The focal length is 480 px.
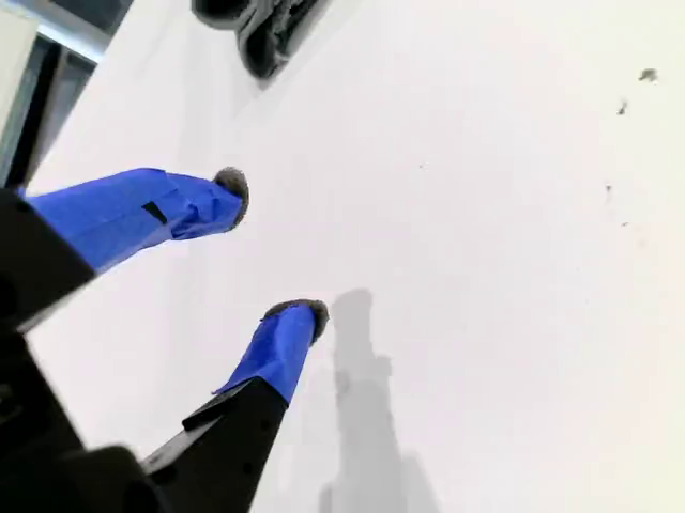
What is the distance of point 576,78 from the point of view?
13.4cm

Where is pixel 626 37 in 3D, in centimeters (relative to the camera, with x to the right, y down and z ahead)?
(7.3, -5.7, 12.6)

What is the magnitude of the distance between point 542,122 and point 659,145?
33mm

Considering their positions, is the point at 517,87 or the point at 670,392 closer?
the point at 670,392

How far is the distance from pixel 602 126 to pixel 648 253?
1.43 inches

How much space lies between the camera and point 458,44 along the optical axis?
0.551 feet

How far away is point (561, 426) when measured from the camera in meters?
0.114

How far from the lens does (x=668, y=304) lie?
10.6cm

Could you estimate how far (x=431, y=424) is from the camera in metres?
0.136

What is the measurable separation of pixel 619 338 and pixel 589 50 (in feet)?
0.257

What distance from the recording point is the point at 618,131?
0.121m

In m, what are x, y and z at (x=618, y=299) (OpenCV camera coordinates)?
(0.063, 0.010, 0.113)

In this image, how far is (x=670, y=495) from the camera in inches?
3.74

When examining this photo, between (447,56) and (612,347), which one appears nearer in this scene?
(612,347)

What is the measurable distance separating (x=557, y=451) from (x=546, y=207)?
61 millimetres

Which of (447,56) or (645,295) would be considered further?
(447,56)

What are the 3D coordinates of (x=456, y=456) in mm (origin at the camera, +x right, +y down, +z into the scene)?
(29, 53, 129)

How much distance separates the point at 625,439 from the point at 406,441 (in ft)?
0.188

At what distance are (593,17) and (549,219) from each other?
0.059 m

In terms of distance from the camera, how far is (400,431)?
0.466 feet

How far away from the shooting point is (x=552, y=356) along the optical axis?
0.392 ft
